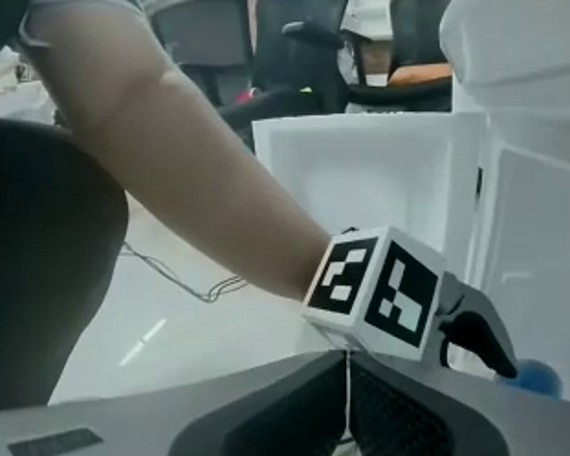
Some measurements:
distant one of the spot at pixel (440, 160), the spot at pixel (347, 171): the spot at pixel (347, 171)
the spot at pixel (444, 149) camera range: 9.9 inches
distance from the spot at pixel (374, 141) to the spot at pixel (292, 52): 39.3 inches
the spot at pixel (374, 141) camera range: 11.7 inches
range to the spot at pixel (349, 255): 7.3 inches
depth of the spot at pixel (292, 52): 41.7 inches
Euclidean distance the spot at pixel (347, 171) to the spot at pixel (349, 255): 7.4 inches
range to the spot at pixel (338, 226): 15.9 inches
